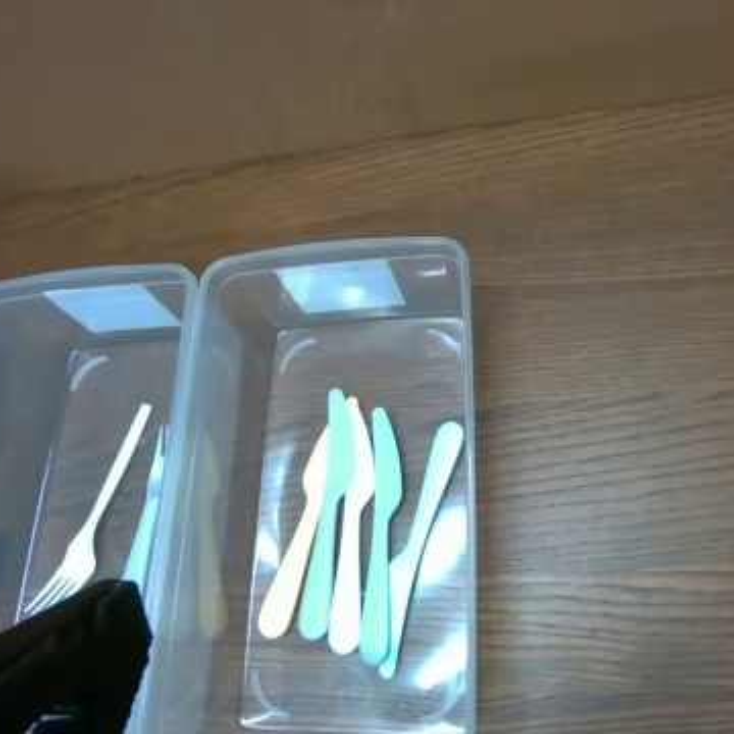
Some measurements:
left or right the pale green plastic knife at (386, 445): left
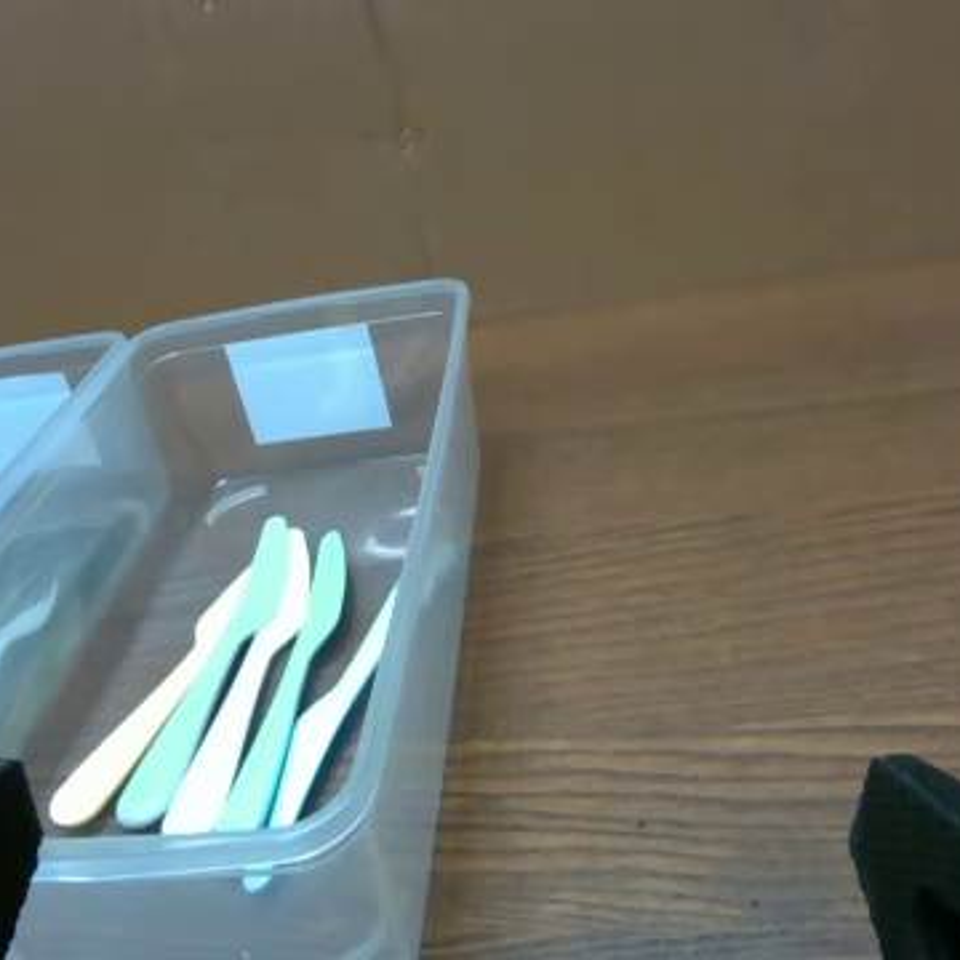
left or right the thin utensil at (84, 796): left
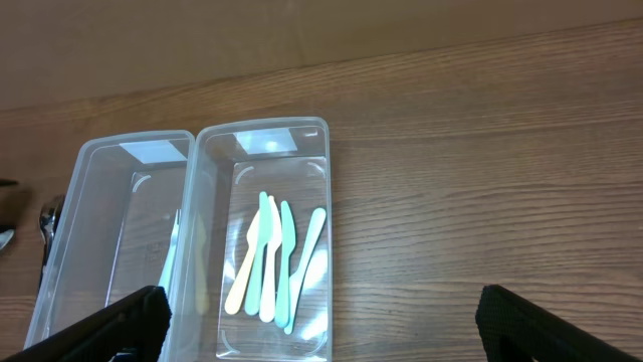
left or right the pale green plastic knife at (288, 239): left
